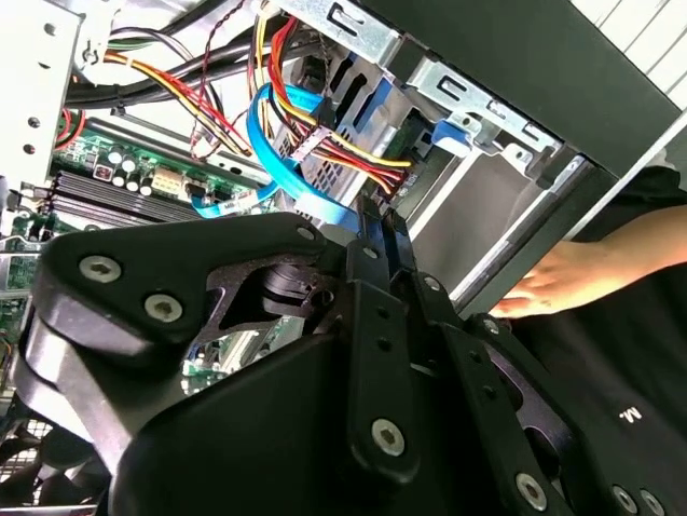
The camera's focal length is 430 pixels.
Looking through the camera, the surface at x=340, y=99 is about 0.24 m away.
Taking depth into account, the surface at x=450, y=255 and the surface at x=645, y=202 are 0.51 m apart.
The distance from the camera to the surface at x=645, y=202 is 0.62 m.
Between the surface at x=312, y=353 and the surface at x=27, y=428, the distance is 0.38 m.
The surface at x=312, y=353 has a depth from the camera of 0.08 m.
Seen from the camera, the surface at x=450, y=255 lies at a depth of 0.27 m.
